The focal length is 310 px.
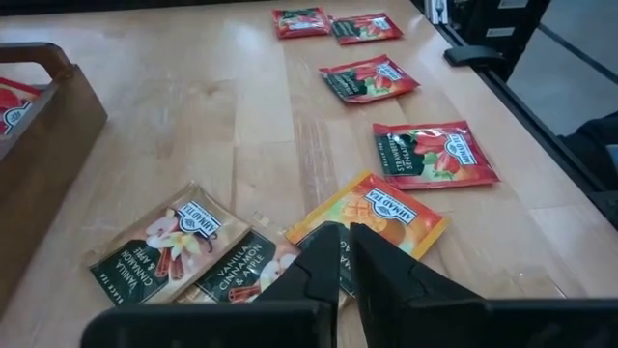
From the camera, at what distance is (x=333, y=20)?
38.3cm

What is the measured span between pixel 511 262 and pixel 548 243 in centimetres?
2.9

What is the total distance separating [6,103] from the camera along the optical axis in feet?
0.651

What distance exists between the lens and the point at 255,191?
209mm

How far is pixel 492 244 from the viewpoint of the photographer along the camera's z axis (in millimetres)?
179

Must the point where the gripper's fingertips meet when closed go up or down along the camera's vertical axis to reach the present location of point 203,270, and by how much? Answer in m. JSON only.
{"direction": "down", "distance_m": 0.031}

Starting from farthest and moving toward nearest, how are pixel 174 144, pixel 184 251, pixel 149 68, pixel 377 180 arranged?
pixel 149 68 > pixel 174 144 > pixel 377 180 > pixel 184 251

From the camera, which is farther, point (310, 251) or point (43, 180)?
point (43, 180)

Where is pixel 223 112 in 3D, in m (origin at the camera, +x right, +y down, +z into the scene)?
(-0.075, -0.055, 0.267)

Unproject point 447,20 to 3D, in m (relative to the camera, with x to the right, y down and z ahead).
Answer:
(0.168, -0.193, 0.383)

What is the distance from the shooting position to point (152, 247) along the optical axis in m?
0.176

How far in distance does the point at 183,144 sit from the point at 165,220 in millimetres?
72

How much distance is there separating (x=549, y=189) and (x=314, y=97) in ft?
0.625

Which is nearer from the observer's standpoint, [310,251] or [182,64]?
[310,251]

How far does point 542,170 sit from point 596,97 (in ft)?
6.635

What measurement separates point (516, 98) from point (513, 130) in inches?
1.95

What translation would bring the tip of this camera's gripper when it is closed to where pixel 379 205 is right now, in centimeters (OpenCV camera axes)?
(3.2, -0.2, 8.2)

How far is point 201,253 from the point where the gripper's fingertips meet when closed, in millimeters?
98

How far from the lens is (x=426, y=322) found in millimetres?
50

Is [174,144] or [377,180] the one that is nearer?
[377,180]

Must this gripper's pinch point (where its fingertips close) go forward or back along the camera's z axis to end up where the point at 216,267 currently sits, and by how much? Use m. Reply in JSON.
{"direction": "forward", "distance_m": 0.060}

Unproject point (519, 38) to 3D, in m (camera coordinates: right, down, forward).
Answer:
(0.343, -0.229, 0.509)

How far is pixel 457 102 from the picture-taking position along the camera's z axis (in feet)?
0.890

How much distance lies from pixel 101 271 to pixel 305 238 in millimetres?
113

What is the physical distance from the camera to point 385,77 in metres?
0.287

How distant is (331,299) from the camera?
6.1cm

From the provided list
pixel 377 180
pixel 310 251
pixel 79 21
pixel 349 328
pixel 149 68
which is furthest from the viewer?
pixel 79 21
